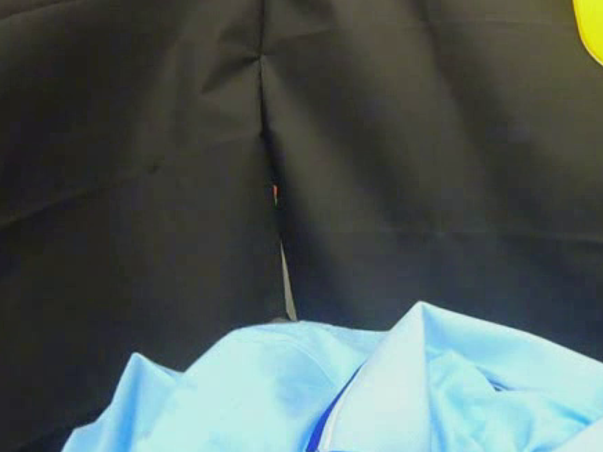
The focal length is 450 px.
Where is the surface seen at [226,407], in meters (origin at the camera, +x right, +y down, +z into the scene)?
(-0.039, 0.095, 0.192)

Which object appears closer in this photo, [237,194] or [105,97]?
[105,97]

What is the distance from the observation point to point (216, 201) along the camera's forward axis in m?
0.669

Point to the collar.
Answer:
(443, 393)

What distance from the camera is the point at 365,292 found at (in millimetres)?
719

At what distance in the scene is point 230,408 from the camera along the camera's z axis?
7.49 inches

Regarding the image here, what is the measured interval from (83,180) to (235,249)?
268mm

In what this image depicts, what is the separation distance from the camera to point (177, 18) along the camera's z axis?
625mm

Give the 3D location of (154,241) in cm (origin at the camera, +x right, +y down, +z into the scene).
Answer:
(-21.4, 1.7, 62.2)

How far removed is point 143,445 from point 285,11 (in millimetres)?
739

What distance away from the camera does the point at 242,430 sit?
0.176 m

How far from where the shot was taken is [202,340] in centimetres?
65.9

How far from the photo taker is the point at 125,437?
18.3cm

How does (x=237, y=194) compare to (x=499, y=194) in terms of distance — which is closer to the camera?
(x=499, y=194)

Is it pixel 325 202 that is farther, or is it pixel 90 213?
pixel 325 202

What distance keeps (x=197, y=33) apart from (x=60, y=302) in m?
0.498

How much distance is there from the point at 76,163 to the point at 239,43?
33.2 centimetres

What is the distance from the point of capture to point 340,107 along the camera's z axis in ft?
2.198
